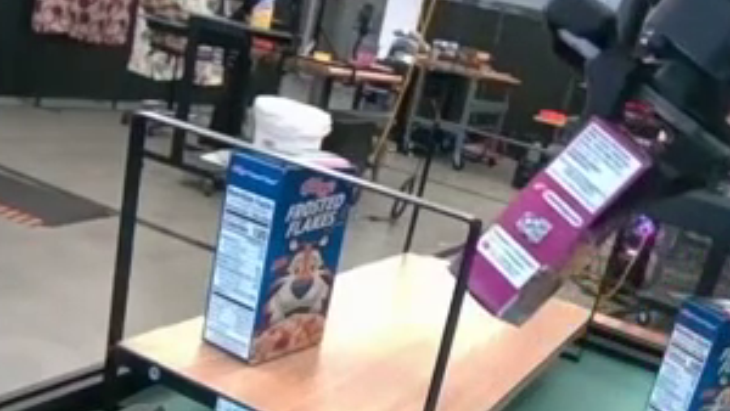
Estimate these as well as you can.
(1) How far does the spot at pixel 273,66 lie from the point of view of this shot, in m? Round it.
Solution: About 4.28m.
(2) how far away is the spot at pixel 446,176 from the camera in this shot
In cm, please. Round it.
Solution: About 404cm.
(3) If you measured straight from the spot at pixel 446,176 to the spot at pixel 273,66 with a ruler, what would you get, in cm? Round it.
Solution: About 109cm.
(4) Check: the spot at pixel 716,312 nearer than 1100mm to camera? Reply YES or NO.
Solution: YES.
